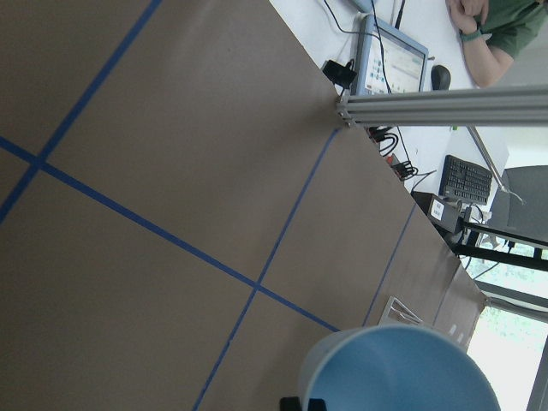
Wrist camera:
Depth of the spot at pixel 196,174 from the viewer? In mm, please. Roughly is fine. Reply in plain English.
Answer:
The camera is 585 mm from the spot at pixel 196,174.
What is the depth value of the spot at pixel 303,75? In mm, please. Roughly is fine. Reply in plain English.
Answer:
705 mm, roughly.
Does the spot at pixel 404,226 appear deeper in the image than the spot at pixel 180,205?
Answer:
yes
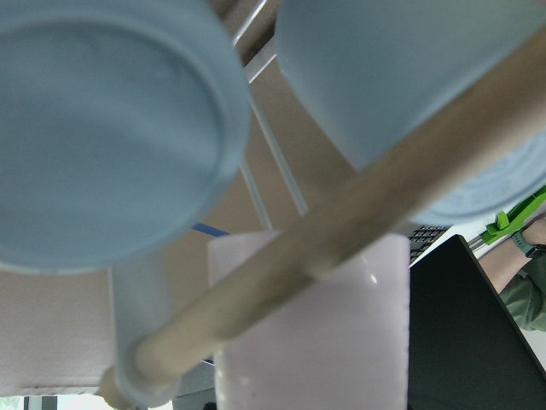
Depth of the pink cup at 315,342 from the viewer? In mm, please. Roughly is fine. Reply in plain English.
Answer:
The camera is 100 mm from the pink cup at 315,342.
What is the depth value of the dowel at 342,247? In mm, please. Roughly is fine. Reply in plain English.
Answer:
75 mm, roughly.
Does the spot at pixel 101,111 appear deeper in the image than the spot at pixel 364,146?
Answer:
no
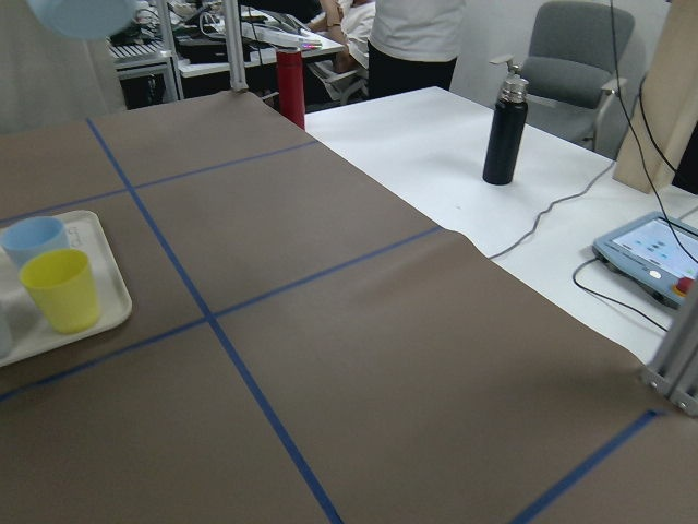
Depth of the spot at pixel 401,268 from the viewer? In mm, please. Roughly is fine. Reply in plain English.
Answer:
The camera is 737 mm from the spot at pixel 401,268.
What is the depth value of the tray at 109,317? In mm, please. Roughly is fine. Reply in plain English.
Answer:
649 mm, roughly.
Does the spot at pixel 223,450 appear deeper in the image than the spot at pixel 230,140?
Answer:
no
